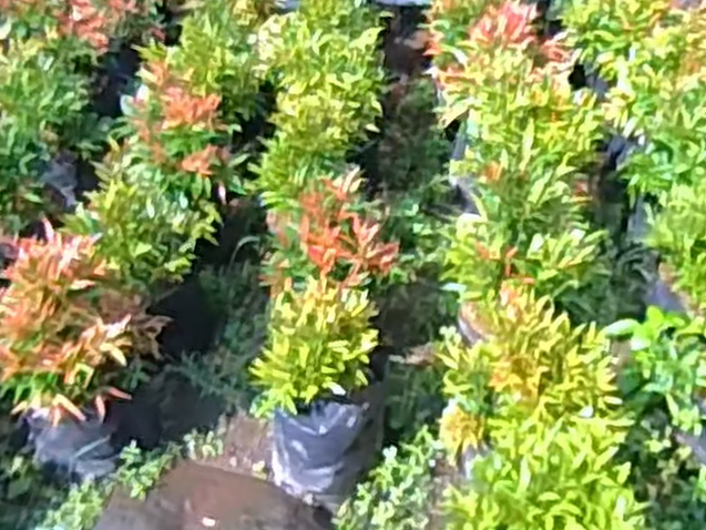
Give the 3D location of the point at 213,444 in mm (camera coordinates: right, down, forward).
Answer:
(-288, 371, 1881)

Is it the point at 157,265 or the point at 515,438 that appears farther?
the point at 157,265

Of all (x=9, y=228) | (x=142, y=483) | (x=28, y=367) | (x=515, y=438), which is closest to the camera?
(x=515, y=438)

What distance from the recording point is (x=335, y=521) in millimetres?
1692

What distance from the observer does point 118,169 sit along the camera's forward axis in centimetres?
198.5

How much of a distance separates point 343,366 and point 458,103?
0.946 meters

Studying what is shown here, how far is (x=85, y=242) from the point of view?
1.644 m

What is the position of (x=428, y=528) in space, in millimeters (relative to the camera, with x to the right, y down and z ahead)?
(152, 508, 1715)

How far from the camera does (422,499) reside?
5.719 ft

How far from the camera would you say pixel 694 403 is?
5.126ft

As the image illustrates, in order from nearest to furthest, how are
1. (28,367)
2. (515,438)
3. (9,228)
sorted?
(515,438) → (28,367) → (9,228)

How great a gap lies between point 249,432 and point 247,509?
0.752 feet

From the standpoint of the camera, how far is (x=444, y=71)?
2350mm

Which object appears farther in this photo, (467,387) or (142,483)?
(142,483)

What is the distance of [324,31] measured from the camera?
2.371 meters

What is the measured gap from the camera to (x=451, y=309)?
6.814 ft

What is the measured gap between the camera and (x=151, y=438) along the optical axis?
1882 millimetres

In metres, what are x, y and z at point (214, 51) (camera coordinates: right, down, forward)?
(-0.352, -0.553, 2.208)

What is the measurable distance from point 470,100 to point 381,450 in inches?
37.22

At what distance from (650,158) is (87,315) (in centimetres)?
124.5

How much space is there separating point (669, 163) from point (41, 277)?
1.303 m

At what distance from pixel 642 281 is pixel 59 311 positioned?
1.326 m

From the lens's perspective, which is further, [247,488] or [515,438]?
[247,488]
